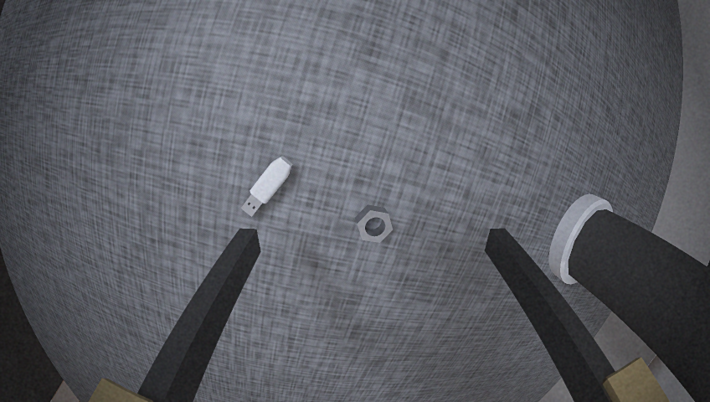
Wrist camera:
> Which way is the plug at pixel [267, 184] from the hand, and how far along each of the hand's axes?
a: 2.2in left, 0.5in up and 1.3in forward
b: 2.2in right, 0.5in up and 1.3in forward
a
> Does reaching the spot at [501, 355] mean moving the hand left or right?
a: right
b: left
a
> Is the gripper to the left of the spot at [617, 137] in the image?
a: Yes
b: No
a
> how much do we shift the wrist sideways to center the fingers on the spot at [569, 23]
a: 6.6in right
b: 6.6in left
a
